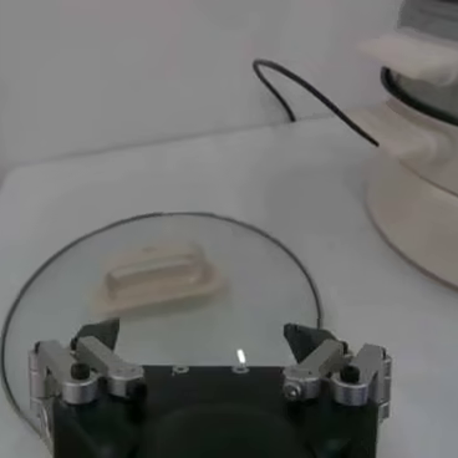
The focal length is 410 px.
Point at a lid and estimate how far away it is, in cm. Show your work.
Pixel: (202, 284)
Edge pixels: (1, 339), (304, 269)
Size in pixels = sqrt((304 - 1)**2 + (339 - 269)**2) = 311 px
Physical size ~ 28.2 cm
Depth = focal length * physical size / size in pixels = 410 * 28.2 / 311 = 37.2 cm
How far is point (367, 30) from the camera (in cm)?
58.9
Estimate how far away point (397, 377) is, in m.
0.298
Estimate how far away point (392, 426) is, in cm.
27.1
